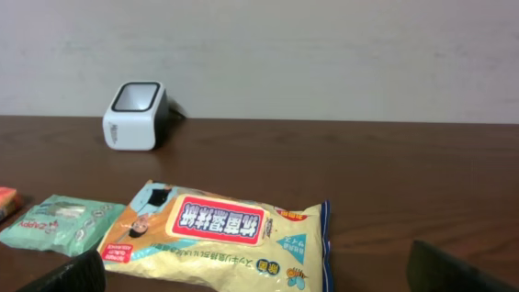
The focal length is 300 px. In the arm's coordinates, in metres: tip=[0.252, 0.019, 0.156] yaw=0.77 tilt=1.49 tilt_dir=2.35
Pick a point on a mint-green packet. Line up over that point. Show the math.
Mint-green packet: at (63, 225)
Spot straight below the gripper: below the image
Offset right in the image ≈ -0.194 m
Offset up in the image ≈ 0.167 m
Image right, in the arm's axes = (cos(yaw), sin(yaw)) = (cos(0.77), sin(0.77)) = (0.718, 0.696)
Image up, in the arm's axes = (-sin(yaw), cos(yaw)) = (-0.696, 0.718)
Move = offset right × image right + offset up × image up = -0.194 × (0.718, 0.696) + 0.167 × (-0.696, 0.718) = (-0.256, -0.015) m
Goal = tip + move = (0.252, 0.019) + (-0.256, -0.015) = (-0.004, 0.004) m
Distance to move = √((-0.256)² + (-0.015)²) = 0.256 m
Already lined up (within 0.02 m)? 0.256 ≥ 0.02, so no
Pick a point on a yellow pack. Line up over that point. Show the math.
Yellow pack: at (190, 235)
Spot straight below the gripper: below the image
Offset right in the image ≈ -0.055 m
Offset up in the image ≈ 0.138 m
Image right, in the arm's axes = (cos(yaw), sin(yaw)) = (cos(0.77), sin(0.77)) = (0.718, 0.696)
Image up, in the arm's axes = (-sin(yaw), cos(yaw)) = (-0.696, 0.718)
Move = offset right × image right + offset up × image up = -0.055 × (0.718, 0.696) + 0.138 × (-0.696, 0.718) = (-0.136, 0.061) m
Goal = tip + move = (0.252, 0.019) + (-0.136, 0.061) = (0.116, 0.080) m
Distance to move = √((-0.136)² + 0.061²) = 0.149 m
Already lined up (within 0.02 m)? 0.149 ≥ 0.02, so no
